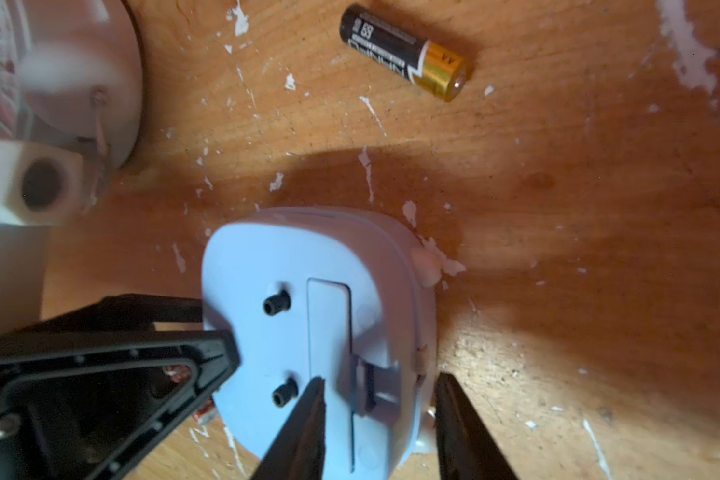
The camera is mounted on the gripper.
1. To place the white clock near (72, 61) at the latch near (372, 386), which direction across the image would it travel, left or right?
right
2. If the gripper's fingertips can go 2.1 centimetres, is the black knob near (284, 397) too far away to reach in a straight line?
yes
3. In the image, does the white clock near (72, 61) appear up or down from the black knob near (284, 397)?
up
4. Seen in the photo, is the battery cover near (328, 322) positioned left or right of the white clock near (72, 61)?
right
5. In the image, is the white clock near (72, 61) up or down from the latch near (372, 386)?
up
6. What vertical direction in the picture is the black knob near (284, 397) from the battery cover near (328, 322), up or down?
down
